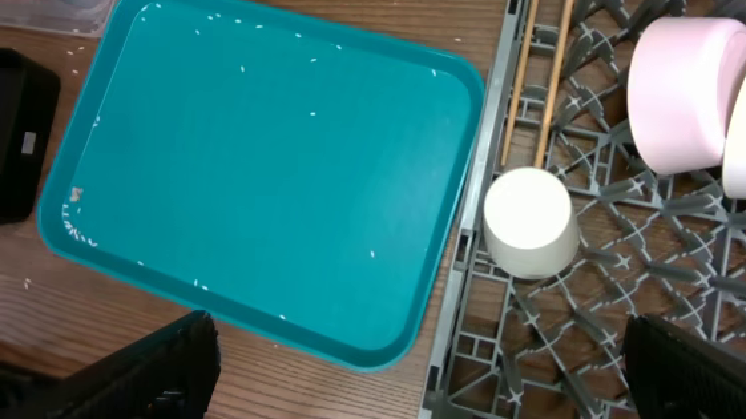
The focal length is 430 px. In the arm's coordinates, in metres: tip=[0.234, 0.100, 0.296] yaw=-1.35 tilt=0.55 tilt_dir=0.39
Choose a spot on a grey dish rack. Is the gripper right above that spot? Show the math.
Grey dish rack: pixel (696, 257)
Spot straight below the gripper: (452, 260)
Gap right in the image: about 0.202 m
Gap up in the image: about 0.000 m
Image right, in the arm's axes = (cos(yaw), sin(yaw)) = (cos(-1.35), sin(-1.35)) = (0.219, -0.976)
Image up, in the arm's axes = (-sin(yaw), cos(yaw)) = (0.976, 0.219)
Move = gap right * image right + gap up * image up = 0.202 * (0.219, -0.976) + 0.000 * (0.976, 0.219) = (0.044, -0.197) m
Target = tip + move = (0.234, 0.100) + (0.044, -0.197) = (0.278, -0.097) m
Distance to move = sqrt(0.044^2 + (-0.197)^2) = 0.202 m
Lined up (within 0.02 m)? 0.202 >= 0.02, so no
